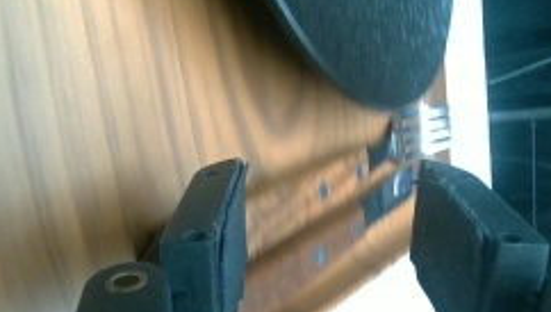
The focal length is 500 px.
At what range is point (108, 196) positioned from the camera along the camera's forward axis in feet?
0.325

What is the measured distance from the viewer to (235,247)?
8.6cm

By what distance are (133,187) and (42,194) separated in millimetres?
20

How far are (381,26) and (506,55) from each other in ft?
5.397

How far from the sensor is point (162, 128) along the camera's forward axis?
11.2 centimetres

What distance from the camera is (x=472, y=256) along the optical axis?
0.252 ft

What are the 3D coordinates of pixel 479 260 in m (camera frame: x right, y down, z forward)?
(0.031, 0.016, 0.074)

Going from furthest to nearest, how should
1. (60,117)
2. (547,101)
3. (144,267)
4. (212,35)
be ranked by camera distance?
(547,101), (212,35), (60,117), (144,267)

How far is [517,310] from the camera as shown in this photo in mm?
74

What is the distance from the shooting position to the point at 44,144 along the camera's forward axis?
3.50 inches

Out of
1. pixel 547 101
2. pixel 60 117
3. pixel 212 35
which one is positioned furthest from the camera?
pixel 547 101

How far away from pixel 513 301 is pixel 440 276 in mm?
17

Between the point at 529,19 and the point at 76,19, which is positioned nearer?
the point at 76,19

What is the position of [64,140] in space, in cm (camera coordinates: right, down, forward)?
(-3.9, -0.3, 9.2)

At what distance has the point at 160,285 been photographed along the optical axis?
0.219 ft

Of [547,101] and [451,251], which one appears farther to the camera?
[547,101]

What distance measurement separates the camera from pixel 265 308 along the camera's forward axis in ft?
0.397

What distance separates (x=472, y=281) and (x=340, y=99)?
4.57 inches

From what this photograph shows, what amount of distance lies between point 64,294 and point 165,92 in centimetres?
4.8

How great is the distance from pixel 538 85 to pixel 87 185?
176.1cm

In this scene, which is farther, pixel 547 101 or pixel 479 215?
pixel 547 101

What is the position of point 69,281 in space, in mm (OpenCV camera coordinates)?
(-38, 23, 91)

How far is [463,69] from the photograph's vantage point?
353mm
